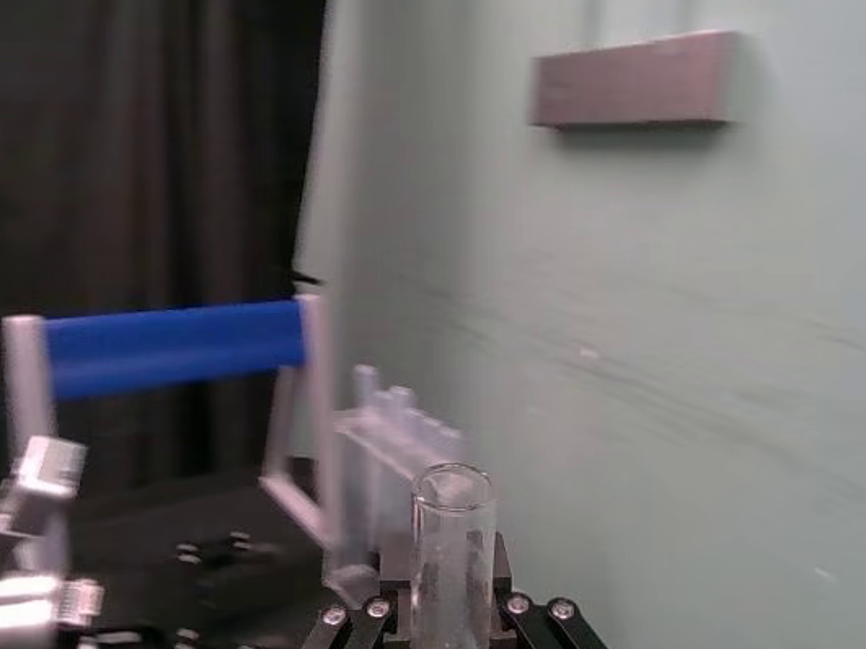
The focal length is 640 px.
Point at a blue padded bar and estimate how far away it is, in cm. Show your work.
Position in the image: (116, 353)
Edge pixels: (171, 311), (179, 382)
Span in pixels = sqrt((179 - 171)**2 + (382 - 311)**2) = 71 px
True span ~ 7.3 cm
Distance = focal length * true span / span in pixels = 640 * 7.3 / 71 = 65.8 cm
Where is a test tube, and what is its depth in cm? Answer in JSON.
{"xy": [465, 540], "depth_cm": 14.0}
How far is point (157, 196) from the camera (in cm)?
103.1
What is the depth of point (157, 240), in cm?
104.9
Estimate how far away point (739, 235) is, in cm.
66.4
